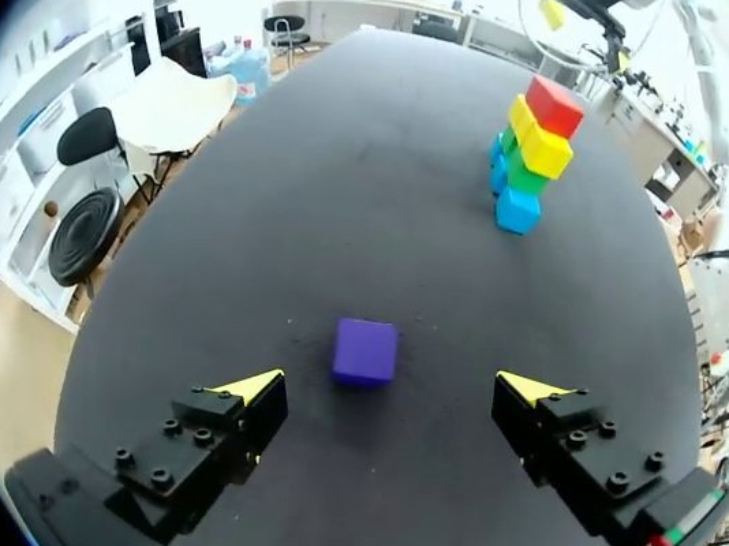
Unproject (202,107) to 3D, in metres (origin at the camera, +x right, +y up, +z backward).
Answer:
(-0.746, 0.735, -0.985)

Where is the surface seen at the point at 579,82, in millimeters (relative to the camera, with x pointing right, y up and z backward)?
(1963, 1808, -1665)

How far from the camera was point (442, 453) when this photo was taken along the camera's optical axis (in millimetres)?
144

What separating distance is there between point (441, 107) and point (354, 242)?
0.270 metres

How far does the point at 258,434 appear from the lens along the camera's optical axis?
82mm

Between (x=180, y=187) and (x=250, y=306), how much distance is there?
16.0cm

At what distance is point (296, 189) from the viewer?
0.240 meters

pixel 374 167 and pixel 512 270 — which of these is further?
pixel 374 167

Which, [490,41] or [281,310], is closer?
[281,310]

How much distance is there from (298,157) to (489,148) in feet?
0.731

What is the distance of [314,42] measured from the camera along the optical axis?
2531 mm

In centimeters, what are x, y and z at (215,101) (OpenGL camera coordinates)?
(-68.6, 75.4, -99.0)

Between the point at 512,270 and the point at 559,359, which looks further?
the point at 512,270

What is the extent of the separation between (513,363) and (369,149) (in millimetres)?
238

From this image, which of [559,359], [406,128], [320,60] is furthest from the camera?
[320,60]

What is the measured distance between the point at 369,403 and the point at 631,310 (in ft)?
0.909

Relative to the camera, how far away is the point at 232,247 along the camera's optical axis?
206 millimetres

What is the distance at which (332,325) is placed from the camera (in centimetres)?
18.2

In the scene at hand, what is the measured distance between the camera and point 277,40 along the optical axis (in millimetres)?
1585

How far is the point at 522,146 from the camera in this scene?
20.1cm

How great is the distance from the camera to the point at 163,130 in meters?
0.843

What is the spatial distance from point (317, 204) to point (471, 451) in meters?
0.216

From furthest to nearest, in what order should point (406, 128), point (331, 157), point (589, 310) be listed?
point (406, 128)
point (331, 157)
point (589, 310)
